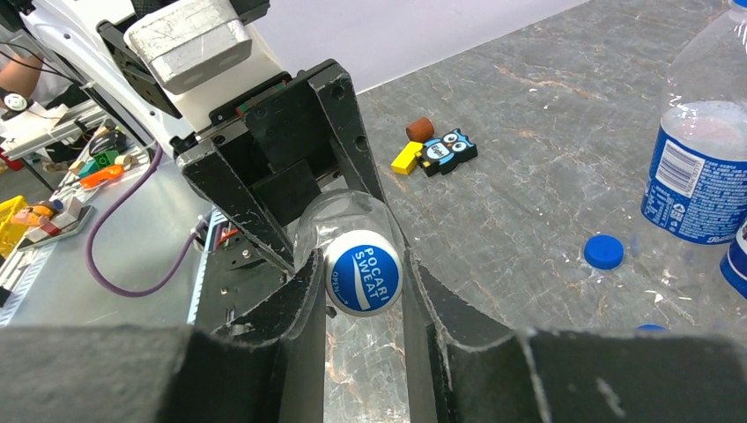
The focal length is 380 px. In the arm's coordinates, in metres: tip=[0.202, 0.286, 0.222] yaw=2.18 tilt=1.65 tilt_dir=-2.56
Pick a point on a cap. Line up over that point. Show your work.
Cap: at (361, 257)
Spot straight below the gripper: (367, 255)
Gap right in the picture ≈ -0.002 m
Gap up in the picture ≈ -0.002 m
Picture right, in the arm's axes = (cos(yaw), sin(yaw)) = (cos(2.18), sin(2.18)) = (-0.572, 0.820)
Picture up, in the arm's axes = (-sin(yaw), cos(yaw)) = (-0.820, -0.572)
Move = gap right · picture right + gap up · picture up = -0.002 · (-0.572, 0.820) + (-0.002) · (-0.820, -0.572) = (0.003, 0.000) m
New position = tip + move = (0.202, 0.286) + (0.003, 0.000) = (0.205, 0.286) m
Distance to move = √(0.003² + 0.000²) = 0.003 m
Already lined up (within 0.02 m)? 0.003 < 0.02, so yes
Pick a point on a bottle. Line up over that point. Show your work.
Bottle: at (349, 226)
Spot straight below the gripper: (367, 255)
Gap right in the picture ≈ -0.009 m
Gap up in the picture ≈ 0.019 m
Picture right, in the arm's axes = (cos(yaw), sin(yaw)) = (cos(2.18), sin(2.18)) = (-0.572, 0.820)
Picture up, in the arm's axes = (-sin(yaw), cos(yaw)) = (-0.820, -0.572)
Move = gap right · picture right + gap up · picture up = -0.009 · (-0.572, 0.820) + 0.019 · (-0.820, -0.572) = (-0.010, -0.018) m
New position = tip + move = (0.202, 0.286) + (-0.010, -0.018) = (0.192, 0.268) m
Distance to move = √((-0.010)² + (-0.018)²) = 0.021 m
Already lined up (within 0.02 m)? 0.021 ≥ 0.02, so no
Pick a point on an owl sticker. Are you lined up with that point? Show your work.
Owl sticker: at (447, 150)
Spot straight below the gripper: (367, 255)
Gap right in the picture ≈ 0.039 m
Gap up in the picture ≈ 0.299 m
Picture right, in the arm's axes = (cos(yaw), sin(yaw)) = (cos(2.18), sin(2.18)) = (-0.572, 0.820)
Picture up, in the arm's axes = (-sin(yaw), cos(yaw)) = (-0.820, -0.572)
Move = gap right · picture right + gap up · picture up = 0.039 · (-0.572, 0.820) + 0.299 · (-0.820, -0.572) = (-0.267, -0.139) m
New position = tip + move = (0.202, 0.286) + (-0.267, -0.139) = (-0.065, 0.147) m
Distance to move = √((-0.267)² + (-0.139)²) = 0.301 m
Lined up (within 0.02 m)? 0.301 ≥ 0.02, so no
